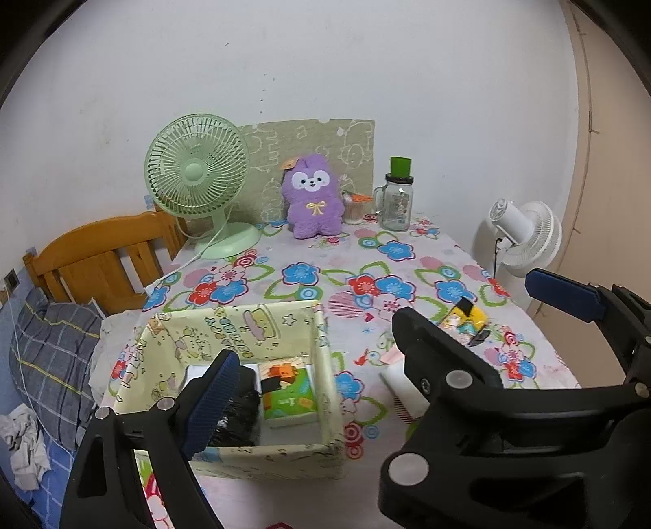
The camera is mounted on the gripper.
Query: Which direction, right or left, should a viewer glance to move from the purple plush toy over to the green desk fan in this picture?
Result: left
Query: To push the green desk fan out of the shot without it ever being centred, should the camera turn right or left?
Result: right
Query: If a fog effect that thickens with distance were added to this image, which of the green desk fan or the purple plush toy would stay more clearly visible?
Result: the green desk fan
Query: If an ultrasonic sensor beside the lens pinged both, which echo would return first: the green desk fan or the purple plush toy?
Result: the green desk fan
